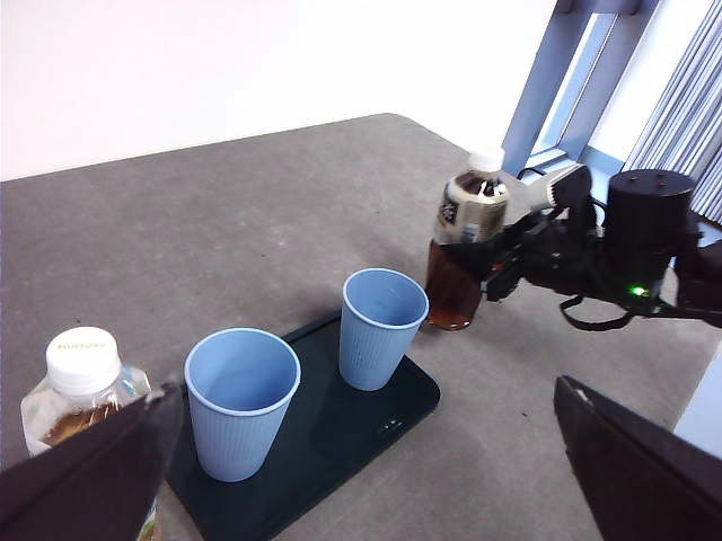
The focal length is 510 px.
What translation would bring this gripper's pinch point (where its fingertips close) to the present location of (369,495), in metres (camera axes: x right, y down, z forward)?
(-0.001, 0.166, 0.326)

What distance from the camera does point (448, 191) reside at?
0.519 m

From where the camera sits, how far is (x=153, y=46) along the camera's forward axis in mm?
713

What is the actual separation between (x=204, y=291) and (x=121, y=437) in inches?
20.69

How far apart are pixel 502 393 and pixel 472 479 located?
0.403 ft

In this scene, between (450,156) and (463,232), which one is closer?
(463,232)

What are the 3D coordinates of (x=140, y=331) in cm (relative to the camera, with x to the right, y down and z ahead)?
(-23.7, 6.3, 53.2)

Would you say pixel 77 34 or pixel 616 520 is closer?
pixel 616 520

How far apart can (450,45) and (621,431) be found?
1290 millimetres

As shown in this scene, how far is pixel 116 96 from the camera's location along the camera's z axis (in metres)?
0.716

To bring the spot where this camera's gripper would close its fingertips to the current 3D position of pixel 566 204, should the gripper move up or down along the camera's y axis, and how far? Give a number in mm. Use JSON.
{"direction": "up", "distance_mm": 90}

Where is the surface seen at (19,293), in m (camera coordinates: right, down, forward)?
(-0.365, 0.023, 0.536)

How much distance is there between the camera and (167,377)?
19.59 inches

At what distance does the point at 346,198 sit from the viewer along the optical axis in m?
0.843

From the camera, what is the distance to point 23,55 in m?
0.603

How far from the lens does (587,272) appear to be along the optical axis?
469mm

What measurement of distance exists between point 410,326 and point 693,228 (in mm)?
248

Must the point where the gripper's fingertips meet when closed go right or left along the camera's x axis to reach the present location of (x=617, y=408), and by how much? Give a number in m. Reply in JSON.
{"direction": "right", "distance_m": 0.048}

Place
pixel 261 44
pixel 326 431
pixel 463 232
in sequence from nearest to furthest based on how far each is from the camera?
pixel 326 431 < pixel 463 232 < pixel 261 44

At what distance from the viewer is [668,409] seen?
0.616 meters

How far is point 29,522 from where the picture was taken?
0.075 m

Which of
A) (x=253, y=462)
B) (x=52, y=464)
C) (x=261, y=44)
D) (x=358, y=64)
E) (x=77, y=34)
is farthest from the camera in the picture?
(x=358, y=64)

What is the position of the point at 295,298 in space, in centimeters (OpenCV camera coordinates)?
(-9.2, 3.3, 62.8)

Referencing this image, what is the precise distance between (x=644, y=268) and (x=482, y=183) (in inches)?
6.43

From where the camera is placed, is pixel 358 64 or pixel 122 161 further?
pixel 358 64

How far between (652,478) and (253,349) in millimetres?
366

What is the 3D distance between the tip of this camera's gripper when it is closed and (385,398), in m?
0.421
